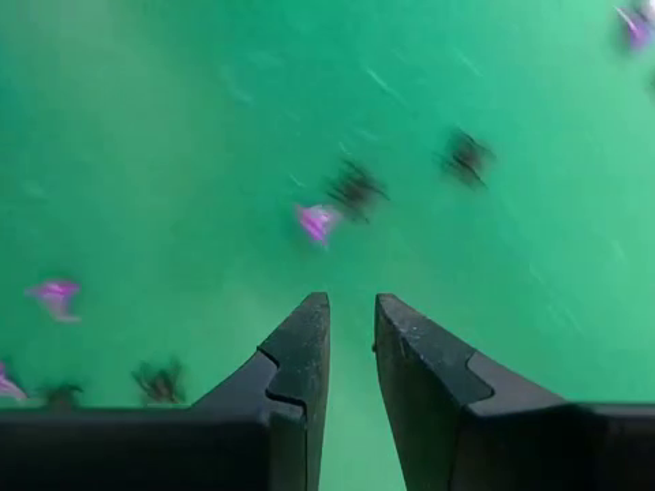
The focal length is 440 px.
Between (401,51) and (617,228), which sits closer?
(401,51)

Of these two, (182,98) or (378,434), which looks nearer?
(182,98)

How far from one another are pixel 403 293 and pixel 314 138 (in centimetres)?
10.4

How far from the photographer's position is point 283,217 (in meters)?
0.251

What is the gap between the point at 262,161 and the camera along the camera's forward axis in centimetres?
24.7

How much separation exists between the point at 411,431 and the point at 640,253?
273 millimetres

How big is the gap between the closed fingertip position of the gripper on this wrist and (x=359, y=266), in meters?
0.149

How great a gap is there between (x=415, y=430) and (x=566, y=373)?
0.248 metres

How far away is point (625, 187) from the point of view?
276mm

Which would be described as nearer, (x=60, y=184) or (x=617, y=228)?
(x=60, y=184)

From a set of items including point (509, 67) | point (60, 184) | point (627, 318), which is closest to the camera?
point (60, 184)

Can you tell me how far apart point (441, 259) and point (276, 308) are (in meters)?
0.101

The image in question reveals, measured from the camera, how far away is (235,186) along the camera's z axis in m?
0.246

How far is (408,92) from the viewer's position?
0.255m

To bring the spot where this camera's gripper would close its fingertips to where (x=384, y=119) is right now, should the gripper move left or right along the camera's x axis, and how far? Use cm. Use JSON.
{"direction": "right", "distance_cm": 2.4}

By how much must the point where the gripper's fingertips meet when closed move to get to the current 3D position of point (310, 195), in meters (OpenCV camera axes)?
(-0.018, -0.046, 0.142)

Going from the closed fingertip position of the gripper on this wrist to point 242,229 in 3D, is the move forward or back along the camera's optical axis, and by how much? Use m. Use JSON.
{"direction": "forward", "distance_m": 0.139}

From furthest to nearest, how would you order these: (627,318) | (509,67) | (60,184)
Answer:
(627,318) > (509,67) > (60,184)

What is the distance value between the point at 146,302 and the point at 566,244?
251mm

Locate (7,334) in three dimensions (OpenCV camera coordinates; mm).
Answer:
(-174, 49, 236)

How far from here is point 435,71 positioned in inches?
10.08

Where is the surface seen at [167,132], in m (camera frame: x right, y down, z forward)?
(-0.087, -0.061, 0.240)

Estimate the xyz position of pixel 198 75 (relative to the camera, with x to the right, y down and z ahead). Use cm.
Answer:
(-7.0, -9.3, 23.9)

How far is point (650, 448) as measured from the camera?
0.116ft

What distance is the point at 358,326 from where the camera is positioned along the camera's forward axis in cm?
26.1

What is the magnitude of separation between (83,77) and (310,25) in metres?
0.125

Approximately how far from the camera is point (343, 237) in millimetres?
256
